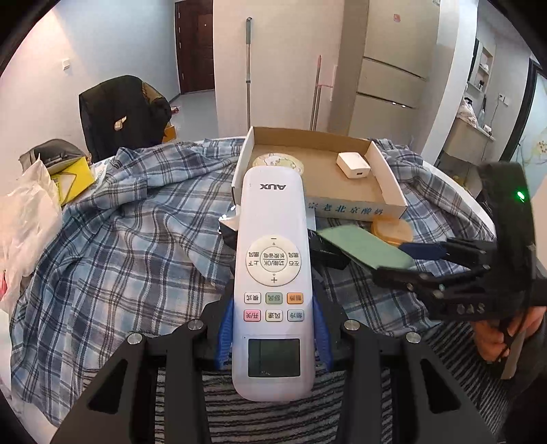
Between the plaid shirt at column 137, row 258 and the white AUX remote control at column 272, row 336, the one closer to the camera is the white AUX remote control.
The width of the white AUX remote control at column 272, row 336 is 40 millimeters.
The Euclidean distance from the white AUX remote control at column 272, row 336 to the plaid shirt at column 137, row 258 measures 208 millimeters.
